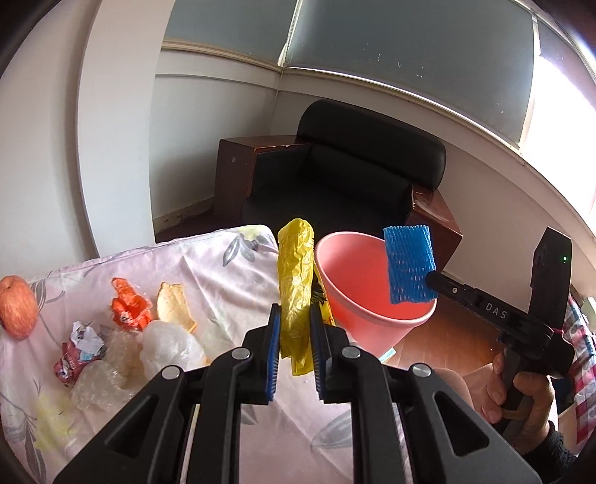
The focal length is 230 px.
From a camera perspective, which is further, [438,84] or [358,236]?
[438,84]

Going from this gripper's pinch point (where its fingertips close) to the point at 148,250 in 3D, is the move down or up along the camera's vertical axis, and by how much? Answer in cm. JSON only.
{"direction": "up", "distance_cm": 3.7}

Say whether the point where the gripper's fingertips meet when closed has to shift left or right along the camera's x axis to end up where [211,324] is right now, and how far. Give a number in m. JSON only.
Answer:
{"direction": "left", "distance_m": 0.101}

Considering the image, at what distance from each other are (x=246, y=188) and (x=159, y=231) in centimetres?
63.2

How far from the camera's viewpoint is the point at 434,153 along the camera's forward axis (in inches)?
35.43

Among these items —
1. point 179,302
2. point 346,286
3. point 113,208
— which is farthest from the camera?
point 113,208

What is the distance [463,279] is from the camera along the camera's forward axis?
4.027 ft

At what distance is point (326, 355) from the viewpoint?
0.247 ft

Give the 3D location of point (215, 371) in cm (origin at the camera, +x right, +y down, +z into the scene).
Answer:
(-2.6, 3.8, 6.3)

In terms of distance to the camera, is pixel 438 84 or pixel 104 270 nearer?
pixel 104 270

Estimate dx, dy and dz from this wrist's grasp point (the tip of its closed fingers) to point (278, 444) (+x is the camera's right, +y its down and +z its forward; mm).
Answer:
(-16, 144, 27)

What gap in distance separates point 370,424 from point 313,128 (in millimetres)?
1276

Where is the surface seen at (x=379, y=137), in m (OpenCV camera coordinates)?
(0.419, -0.575, 0.994)

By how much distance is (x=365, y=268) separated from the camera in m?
0.462

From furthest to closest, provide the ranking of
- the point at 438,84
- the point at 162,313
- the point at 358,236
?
the point at 438,84 > the point at 358,236 > the point at 162,313

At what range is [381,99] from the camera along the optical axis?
3.290 ft

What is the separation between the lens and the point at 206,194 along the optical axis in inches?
51.98

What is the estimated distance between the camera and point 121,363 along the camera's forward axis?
14.8 centimetres

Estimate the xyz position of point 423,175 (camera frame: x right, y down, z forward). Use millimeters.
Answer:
(620, -374, 944)

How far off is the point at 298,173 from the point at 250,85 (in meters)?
0.670

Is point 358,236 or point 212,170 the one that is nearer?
point 358,236

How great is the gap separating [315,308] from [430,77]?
1407 mm

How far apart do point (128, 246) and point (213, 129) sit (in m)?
0.779

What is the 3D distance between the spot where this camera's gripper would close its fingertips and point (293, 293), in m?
0.019

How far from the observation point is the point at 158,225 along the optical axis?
3.527ft

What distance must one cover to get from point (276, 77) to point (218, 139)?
0.594 meters

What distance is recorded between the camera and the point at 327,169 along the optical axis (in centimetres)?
108.6
